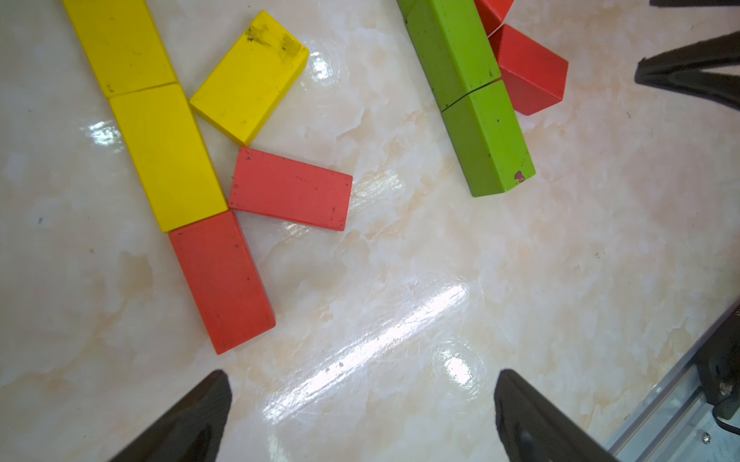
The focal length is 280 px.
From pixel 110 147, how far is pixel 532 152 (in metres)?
0.265

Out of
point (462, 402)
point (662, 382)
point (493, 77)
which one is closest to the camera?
point (493, 77)

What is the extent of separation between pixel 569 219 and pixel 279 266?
22.6 cm

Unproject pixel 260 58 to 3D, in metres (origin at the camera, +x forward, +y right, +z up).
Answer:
(0.140, -0.056, 0.082)

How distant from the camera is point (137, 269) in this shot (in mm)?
134

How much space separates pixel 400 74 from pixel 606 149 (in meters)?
0.197

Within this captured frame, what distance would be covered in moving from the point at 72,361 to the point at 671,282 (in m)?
0.448

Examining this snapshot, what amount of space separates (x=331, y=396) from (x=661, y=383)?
0.312m

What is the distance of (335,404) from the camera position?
0.555ft

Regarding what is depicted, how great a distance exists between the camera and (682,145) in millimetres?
281

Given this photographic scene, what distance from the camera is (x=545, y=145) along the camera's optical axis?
22.2 cm

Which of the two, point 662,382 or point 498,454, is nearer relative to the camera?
point 498,454

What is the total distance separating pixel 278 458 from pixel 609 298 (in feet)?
0.915

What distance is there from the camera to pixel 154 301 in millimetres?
137

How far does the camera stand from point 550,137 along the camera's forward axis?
0.223 metres

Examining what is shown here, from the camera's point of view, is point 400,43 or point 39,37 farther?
point 400,43

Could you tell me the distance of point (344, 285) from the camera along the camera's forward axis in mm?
170

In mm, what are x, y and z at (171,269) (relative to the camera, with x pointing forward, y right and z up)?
(139, -99, -18)

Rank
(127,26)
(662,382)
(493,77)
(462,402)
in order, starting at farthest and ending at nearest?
(662,382)
(462,402)
(493,77)
(127,26)

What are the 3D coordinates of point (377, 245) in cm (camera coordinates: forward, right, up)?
(17.7, 0.5, -0.9)

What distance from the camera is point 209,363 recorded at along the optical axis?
5.73 inches

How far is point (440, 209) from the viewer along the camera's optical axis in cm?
19.1
